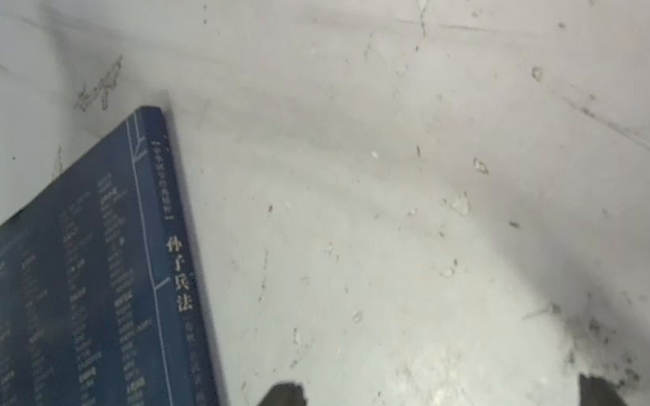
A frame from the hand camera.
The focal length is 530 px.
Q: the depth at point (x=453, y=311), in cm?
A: 13.8cm
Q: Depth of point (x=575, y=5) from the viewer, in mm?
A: 112mm
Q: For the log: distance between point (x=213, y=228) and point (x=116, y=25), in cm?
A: 12.3cm
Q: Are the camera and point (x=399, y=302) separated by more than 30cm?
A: no
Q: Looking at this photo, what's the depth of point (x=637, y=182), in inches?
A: 4.1in
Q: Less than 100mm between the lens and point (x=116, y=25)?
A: no
